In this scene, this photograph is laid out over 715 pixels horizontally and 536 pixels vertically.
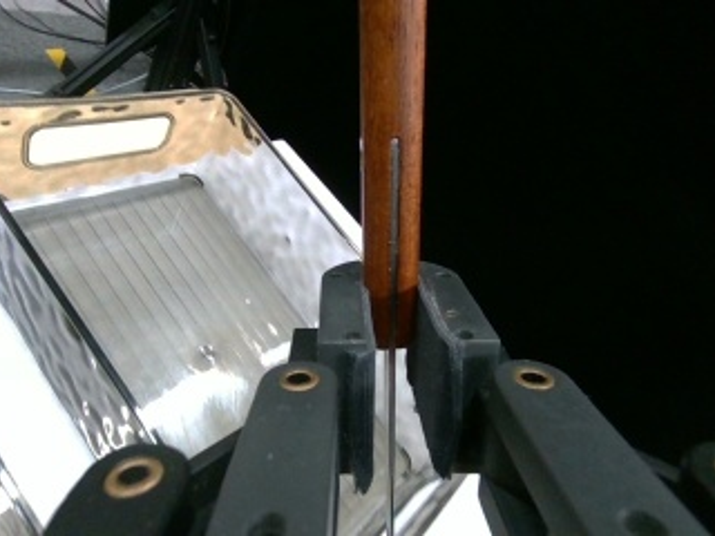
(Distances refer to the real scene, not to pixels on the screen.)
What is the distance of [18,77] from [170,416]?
4.610 feet

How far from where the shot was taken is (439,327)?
8.2 cm

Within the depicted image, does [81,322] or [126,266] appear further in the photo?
[126,266]

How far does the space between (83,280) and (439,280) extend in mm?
238

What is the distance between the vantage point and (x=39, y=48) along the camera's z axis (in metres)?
1.348

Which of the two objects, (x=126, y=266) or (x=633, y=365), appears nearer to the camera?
(x=126, y=266)

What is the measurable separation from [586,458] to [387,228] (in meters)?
0.049

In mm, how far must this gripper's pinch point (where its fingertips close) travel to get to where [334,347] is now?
39

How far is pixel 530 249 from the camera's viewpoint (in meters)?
0.557

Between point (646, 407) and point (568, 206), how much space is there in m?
0.230

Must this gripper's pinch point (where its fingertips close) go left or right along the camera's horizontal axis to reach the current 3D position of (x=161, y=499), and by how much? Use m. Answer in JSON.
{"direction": "left", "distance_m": 0.028}

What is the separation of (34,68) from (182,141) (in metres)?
1.326

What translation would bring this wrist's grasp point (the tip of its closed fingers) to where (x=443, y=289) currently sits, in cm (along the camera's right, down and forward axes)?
(1.0, -0.3, -1.8)

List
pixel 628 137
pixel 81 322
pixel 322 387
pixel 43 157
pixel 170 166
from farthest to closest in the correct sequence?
pixel 628 137
pixel 170 166
pixel 43 157
pixel 81 322
pixel 322 387

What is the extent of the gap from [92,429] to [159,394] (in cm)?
4.4

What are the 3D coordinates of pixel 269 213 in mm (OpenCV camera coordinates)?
(-59, -36, 321)

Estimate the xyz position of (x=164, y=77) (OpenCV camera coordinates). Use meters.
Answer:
(-0.495, -0.489, 1.224)

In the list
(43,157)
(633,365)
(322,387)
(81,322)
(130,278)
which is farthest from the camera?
(633,365)

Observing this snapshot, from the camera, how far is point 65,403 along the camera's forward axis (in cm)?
21.9

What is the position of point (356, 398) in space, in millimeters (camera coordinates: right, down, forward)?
(0, 20, 76)

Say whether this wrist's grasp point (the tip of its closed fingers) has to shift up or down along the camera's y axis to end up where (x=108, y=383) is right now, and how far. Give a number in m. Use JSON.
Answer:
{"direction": "down", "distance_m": 0.035}

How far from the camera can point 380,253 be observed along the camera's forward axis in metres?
0.092

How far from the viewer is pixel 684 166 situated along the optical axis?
0.445 m

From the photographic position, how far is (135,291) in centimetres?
27.9

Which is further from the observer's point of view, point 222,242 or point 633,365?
point 633,365

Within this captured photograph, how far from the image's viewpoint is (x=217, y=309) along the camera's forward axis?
301mm

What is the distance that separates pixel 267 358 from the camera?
299 mm
